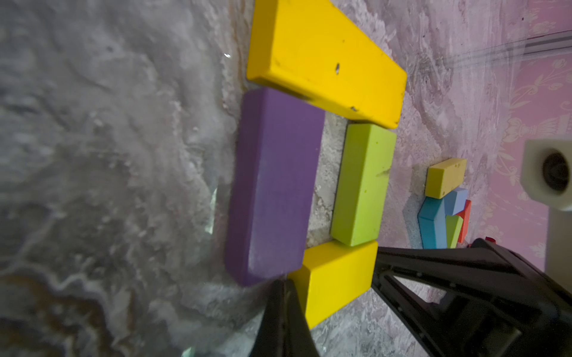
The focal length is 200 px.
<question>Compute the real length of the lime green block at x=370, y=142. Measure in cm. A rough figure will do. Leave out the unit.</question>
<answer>6</answer>
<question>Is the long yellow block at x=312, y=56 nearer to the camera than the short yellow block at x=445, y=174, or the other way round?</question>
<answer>long yellow block</answer>
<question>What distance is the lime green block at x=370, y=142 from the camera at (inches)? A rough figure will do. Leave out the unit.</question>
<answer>4</answer>
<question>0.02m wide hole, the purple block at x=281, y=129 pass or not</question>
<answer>No.</answer>
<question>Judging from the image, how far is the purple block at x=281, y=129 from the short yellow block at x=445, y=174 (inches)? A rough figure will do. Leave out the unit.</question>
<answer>8</answer>
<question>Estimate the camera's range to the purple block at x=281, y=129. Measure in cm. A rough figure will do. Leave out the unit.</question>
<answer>7</answer>
